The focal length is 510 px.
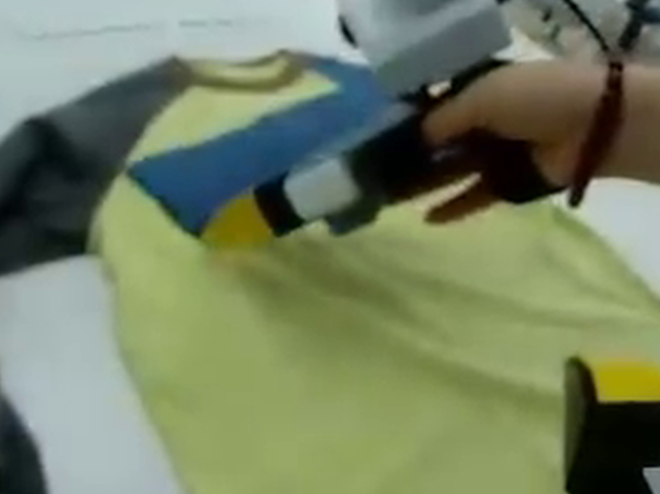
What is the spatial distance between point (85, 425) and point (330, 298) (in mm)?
146

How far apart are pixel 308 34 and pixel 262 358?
1.325ft

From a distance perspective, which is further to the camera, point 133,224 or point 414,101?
point 133,224

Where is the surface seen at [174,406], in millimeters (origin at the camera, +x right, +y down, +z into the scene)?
(-68, 75, 217)

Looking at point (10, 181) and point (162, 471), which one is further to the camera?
point (10, 181)

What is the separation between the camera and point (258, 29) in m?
0.51

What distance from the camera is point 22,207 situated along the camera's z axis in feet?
0.83

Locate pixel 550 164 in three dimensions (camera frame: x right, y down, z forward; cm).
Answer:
(10.4, -3.5, 22.1)

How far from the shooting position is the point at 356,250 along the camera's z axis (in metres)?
0.32

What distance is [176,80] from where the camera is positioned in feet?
1.27

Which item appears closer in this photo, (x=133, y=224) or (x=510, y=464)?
(x=510, y=464)

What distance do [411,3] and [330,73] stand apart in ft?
0.91

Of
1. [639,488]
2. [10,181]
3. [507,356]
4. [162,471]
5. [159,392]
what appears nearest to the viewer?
[639,488]

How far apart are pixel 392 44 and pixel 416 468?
194mm

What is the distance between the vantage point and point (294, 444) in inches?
8.71

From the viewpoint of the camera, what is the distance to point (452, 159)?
238 millimetres

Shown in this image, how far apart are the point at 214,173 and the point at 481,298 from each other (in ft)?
0.62

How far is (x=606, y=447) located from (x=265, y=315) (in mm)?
202

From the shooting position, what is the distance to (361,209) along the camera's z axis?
243mm

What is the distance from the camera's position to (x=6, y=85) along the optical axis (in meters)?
0.33

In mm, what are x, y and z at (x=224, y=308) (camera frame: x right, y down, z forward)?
(-54, 32, 260)

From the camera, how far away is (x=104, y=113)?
33.3 centimetres

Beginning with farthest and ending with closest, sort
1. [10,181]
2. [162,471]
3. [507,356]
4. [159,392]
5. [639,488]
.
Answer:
1. [507,356]
2. [10,181]
3. [159,392]
4. [162,471]
5. [639,488]
